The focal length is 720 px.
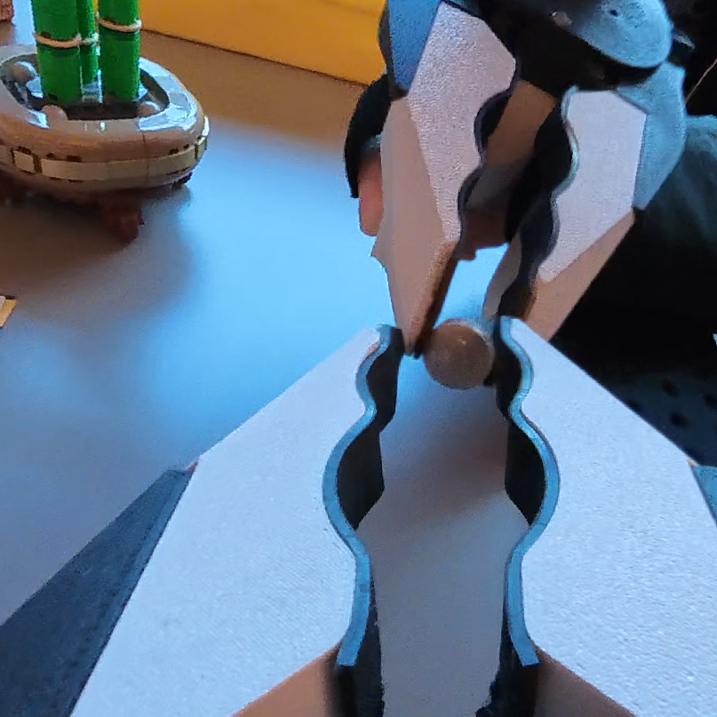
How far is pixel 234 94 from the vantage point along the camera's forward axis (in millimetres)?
496

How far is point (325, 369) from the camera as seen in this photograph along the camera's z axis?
11.9cm

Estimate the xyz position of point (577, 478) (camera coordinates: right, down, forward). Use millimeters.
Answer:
(29, 16, 89)

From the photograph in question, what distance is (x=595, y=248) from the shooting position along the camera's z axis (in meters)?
0.174

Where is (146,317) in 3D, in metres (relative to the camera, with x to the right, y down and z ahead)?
(-0.085, -0.016, 0.320)

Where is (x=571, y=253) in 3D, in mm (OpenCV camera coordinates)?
(53, -25, 169)

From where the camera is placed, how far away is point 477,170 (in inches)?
6.78

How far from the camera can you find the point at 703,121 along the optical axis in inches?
13.78

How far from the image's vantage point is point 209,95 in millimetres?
488

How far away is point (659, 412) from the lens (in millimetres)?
300

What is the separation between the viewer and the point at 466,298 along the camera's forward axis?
371 millimetres

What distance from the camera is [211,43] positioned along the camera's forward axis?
0.541 m
